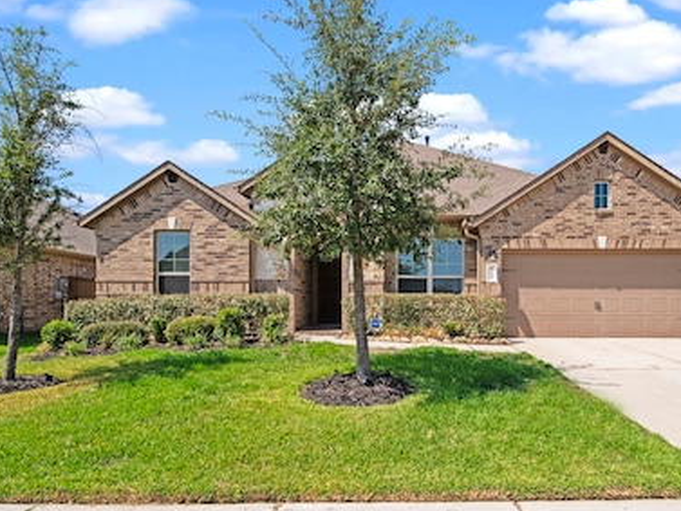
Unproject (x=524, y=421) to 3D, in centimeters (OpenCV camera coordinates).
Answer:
(208, 187, 598)

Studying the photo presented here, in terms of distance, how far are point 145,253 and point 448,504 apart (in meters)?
12.9

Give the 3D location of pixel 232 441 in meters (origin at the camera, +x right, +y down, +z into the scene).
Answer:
(-1.09, 1.91, 5.71)

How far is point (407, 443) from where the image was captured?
18.0 ft

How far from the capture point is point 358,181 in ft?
22.8

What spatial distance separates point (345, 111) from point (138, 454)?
4593mm

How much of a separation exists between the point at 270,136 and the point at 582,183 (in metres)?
9.89

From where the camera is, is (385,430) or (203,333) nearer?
(385,430)

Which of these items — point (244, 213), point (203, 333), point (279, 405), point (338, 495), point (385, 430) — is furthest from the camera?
point (244, 213)

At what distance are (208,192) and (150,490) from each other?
37.3 ft

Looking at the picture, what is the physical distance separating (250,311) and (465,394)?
7379mm

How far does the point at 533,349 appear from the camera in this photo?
11800 mm

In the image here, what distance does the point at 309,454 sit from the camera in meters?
5.29

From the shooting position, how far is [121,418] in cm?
664

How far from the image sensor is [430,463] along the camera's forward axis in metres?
4.95

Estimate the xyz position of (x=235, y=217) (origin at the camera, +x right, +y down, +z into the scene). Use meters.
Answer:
(-2.73, -0.98, 15.26)

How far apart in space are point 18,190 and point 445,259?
32.8 feet

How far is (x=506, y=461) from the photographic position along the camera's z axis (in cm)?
491

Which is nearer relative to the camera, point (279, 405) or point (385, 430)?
point (385, 430)

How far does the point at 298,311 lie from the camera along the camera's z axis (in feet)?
49.9

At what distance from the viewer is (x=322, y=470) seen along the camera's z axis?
487 centimetres

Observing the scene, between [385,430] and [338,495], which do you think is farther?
[385,430]

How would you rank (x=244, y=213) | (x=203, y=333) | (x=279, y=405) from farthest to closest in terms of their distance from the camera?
(x=244, y=213) > (x=203, y=333) > (x=279, y=405)
